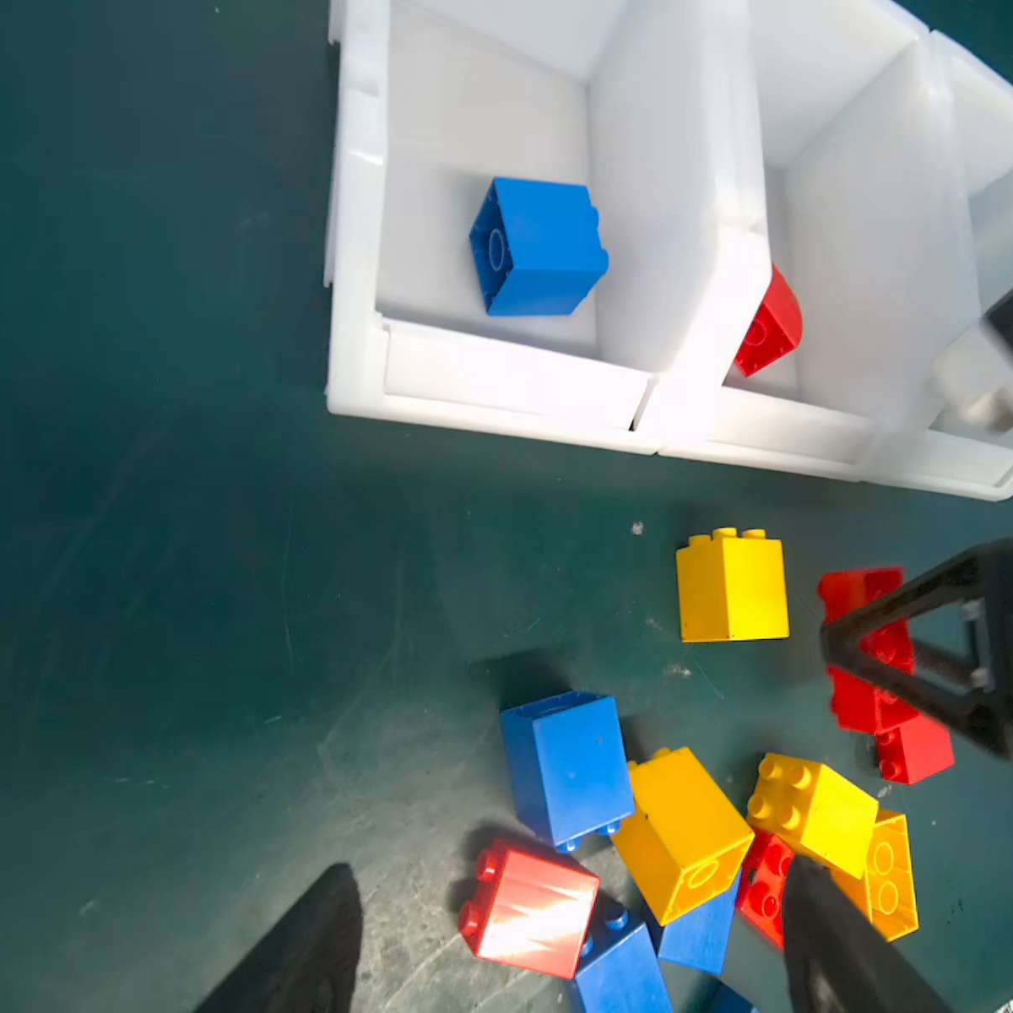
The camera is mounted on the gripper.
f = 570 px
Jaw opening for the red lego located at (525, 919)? 0.040 meters
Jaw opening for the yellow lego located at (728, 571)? 0.043 meters
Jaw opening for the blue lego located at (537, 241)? 0.050 meters
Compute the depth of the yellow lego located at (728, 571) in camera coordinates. 0.225 meters
